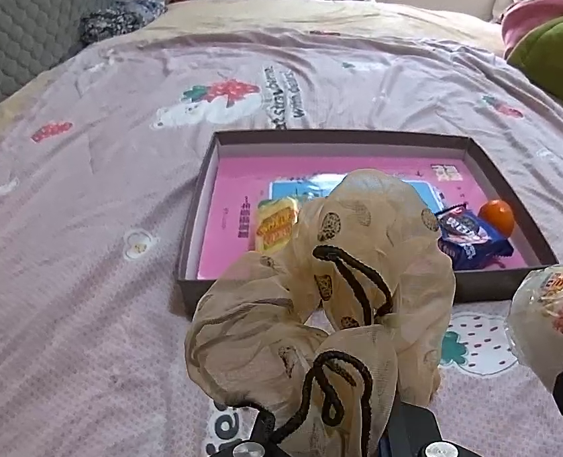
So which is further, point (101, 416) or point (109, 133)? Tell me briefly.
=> Point (109, 133), I'd say.
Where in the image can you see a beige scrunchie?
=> (330, 302)
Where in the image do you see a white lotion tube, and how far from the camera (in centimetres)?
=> I can't answer that: there isn't a white lotion tube in the photo.
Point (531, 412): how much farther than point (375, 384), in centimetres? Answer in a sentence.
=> Point (531, 412) is 12.6 cm farther back.
